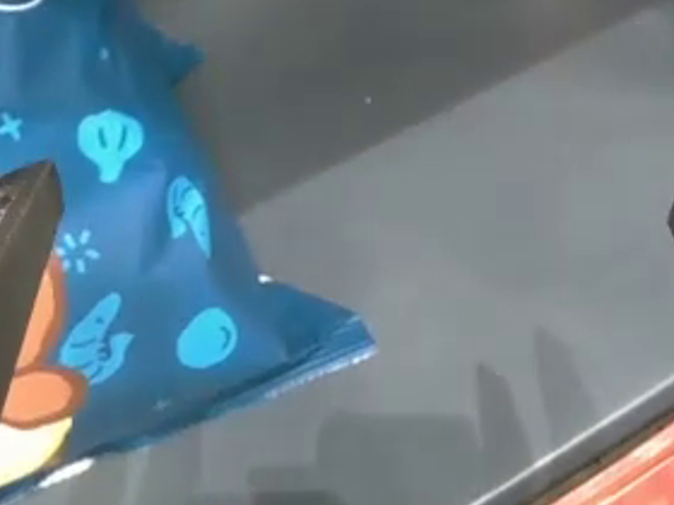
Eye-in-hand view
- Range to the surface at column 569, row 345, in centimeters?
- 24.5 cm.
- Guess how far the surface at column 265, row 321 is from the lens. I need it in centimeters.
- 22.3 cm.
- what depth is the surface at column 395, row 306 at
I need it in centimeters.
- 25.8 cm.
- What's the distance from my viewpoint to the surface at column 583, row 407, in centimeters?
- 23.3 cm.
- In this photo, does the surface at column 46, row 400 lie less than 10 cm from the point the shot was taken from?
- No.
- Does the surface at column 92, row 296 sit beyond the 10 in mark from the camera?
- No.
